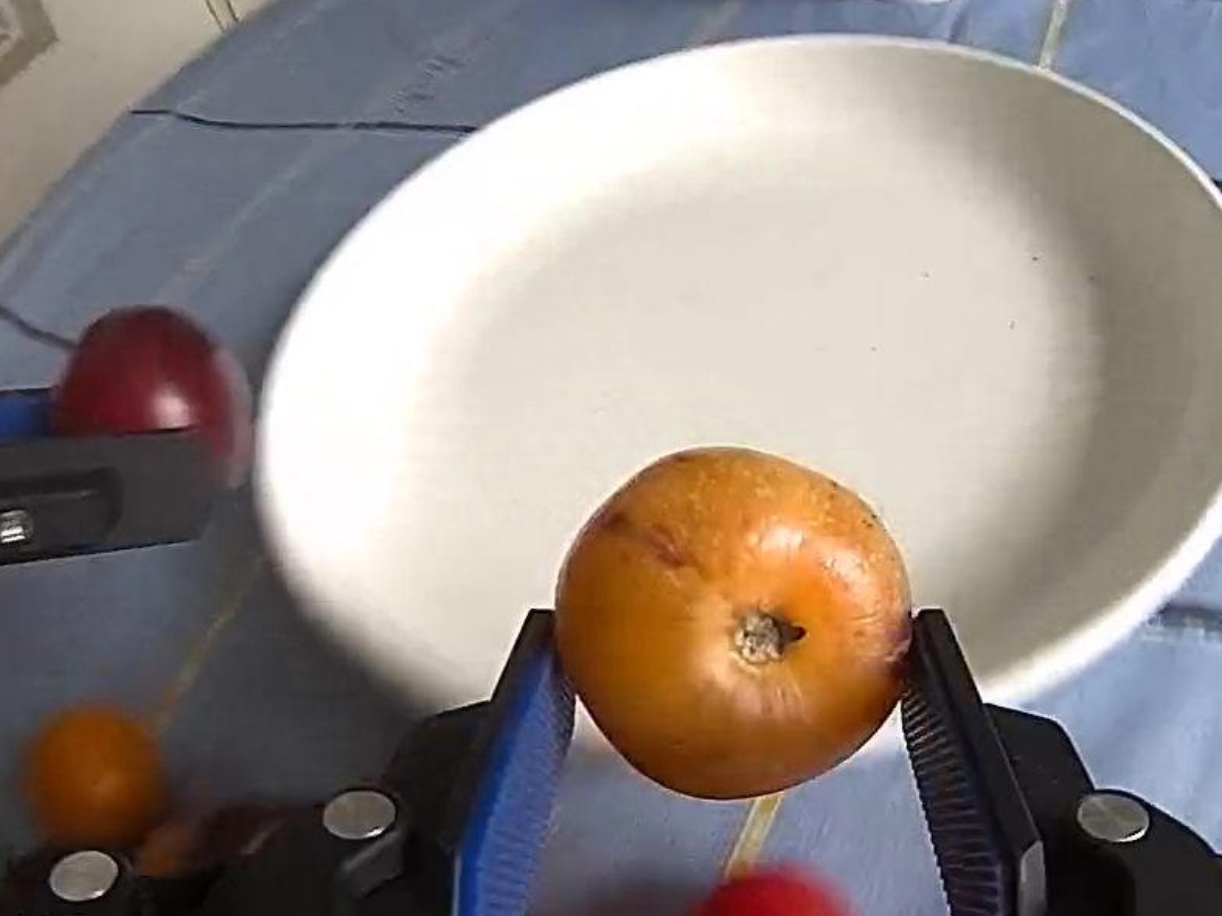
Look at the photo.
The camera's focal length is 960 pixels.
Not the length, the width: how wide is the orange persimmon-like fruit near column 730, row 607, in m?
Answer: 0.042 m
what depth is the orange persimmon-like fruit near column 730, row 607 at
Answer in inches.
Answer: 4.2 in
